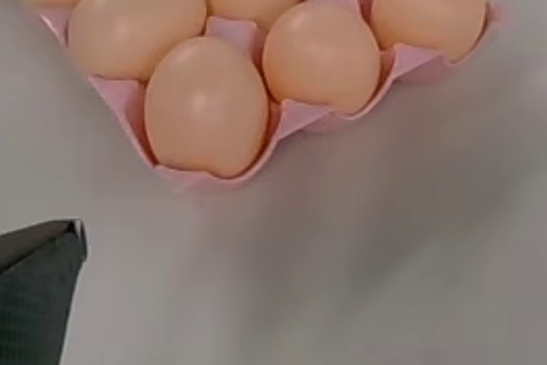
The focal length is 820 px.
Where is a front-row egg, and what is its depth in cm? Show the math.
Position in the image: (205, 97)
Opposite edges: (194, 170), (221, 40)
Size in the image = √((221 - 194)² + (170 - 40)²) = 133 px
Physical size ≈ 4.3 cm
Depth = focal length × physical size / size in the image = 820 × 4.3 / 133 = 26.5 cm
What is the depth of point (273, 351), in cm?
23.9
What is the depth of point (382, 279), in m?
0.255
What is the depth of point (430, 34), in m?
0.283
